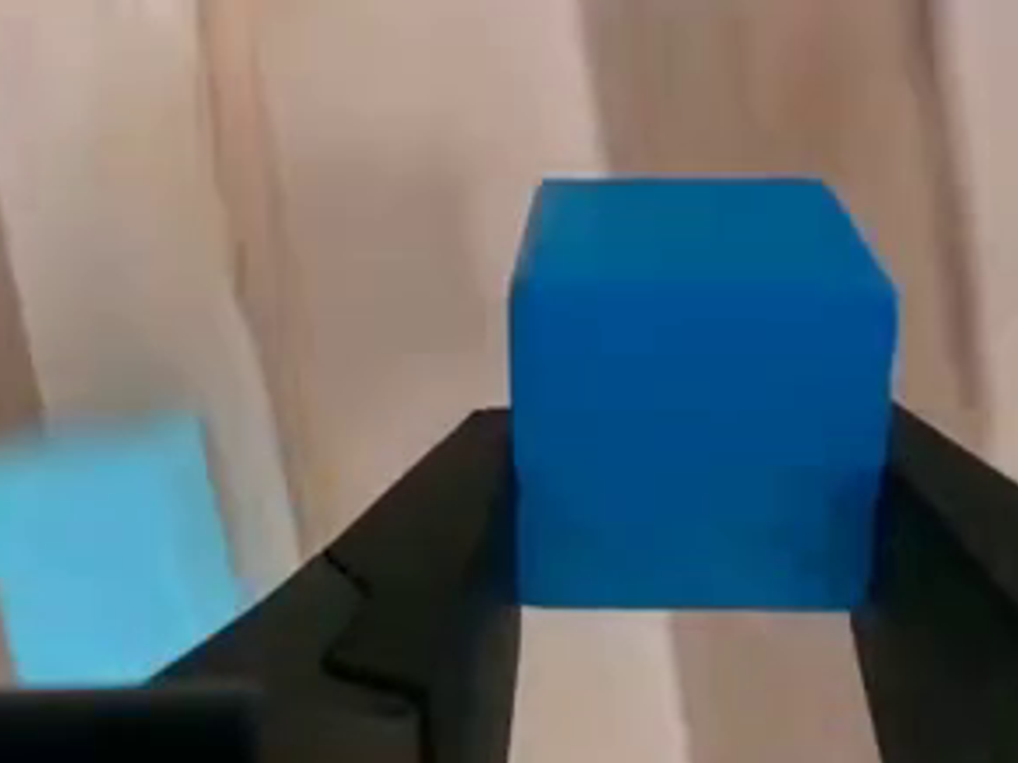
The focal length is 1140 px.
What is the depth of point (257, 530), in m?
0.17
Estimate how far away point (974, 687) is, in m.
0.07
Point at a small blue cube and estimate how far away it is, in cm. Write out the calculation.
Position in the image: (701, 288)
Opposite edges: (512, 393), (890, 393)
Span in the image = 890 - 512 = 378 px
Actual span: about 3.0 cm
Distance from the camera = focal length * actual span / span in the image = 1140 * 3.0 / 378 = 9.0 cm
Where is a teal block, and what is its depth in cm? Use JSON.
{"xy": [96, 512], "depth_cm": 15.5}
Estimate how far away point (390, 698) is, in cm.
6.0
